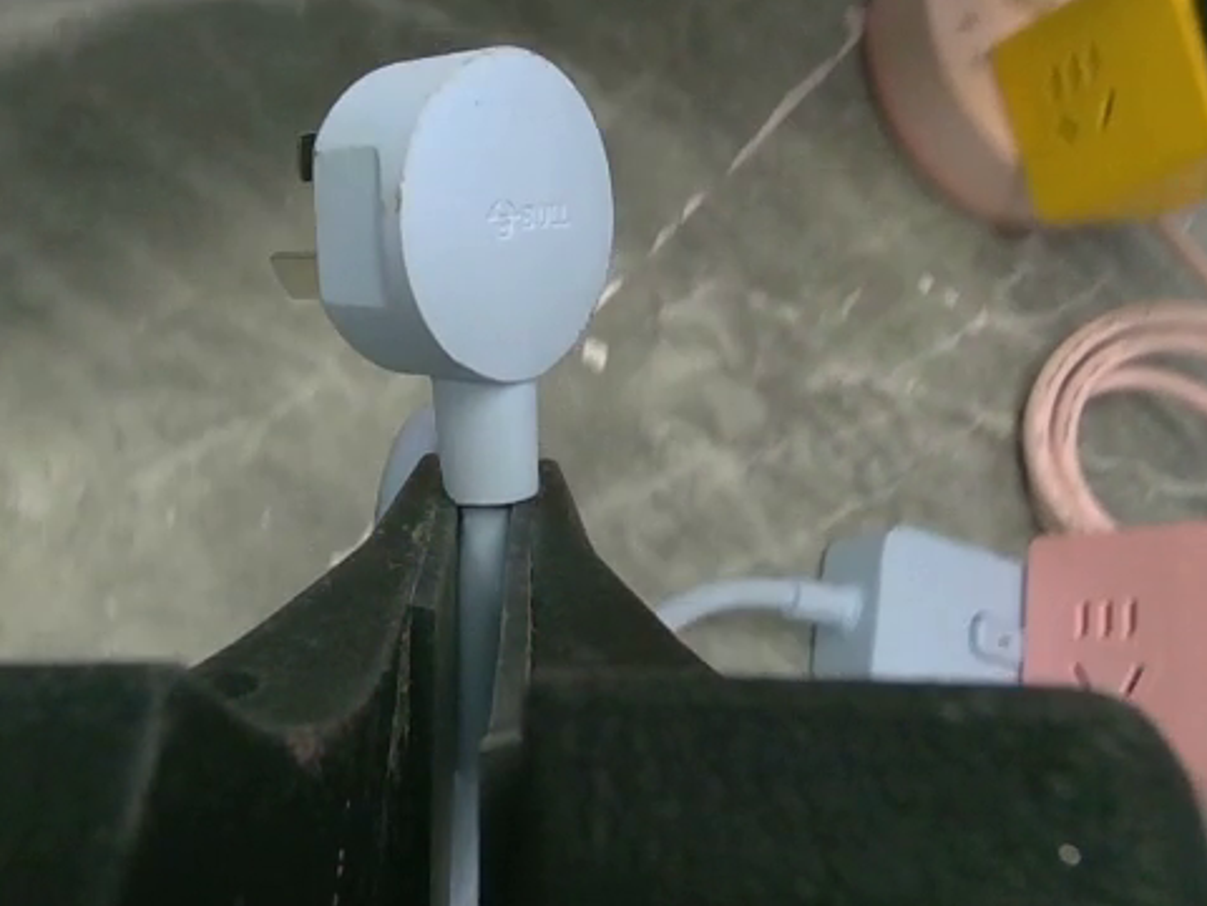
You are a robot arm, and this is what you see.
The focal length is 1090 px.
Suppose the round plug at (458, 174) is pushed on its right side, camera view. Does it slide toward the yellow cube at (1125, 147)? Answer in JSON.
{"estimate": "no"}
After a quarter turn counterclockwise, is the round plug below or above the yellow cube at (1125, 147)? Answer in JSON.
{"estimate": "below"}
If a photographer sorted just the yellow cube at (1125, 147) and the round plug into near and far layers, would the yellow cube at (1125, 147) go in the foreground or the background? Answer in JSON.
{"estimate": "the background"}
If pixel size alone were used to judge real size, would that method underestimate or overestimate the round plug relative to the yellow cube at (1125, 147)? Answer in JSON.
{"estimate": "overestimate"}
